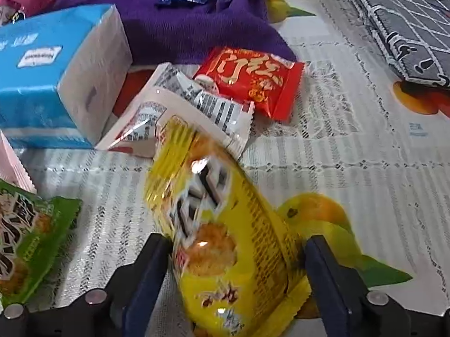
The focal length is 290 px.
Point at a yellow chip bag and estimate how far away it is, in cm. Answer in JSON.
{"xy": [239, 275], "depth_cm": 8.9}
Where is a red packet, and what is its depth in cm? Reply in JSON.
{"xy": [242, 76], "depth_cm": 16.5}
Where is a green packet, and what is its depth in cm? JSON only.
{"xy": [13, 230], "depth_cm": 9.8}
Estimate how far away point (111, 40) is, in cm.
16.1
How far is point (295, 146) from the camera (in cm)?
16.2
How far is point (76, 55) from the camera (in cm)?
12.5
